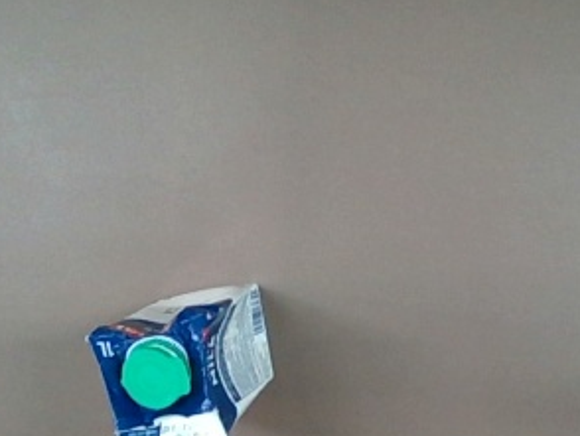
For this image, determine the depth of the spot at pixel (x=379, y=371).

54.0 cm.

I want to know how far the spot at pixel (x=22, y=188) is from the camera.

56.2 cm.

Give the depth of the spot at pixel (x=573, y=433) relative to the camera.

52.8 cm.

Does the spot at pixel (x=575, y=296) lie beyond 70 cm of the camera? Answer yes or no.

No.

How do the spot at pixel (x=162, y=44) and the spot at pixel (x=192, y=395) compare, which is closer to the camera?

The spot at pixel (x=192, y=395).

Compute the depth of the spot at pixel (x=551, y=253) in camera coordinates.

53.4 cm.

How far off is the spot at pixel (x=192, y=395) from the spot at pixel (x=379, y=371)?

21.6 cm.

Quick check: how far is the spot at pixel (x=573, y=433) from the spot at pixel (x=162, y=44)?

40.3 cm.

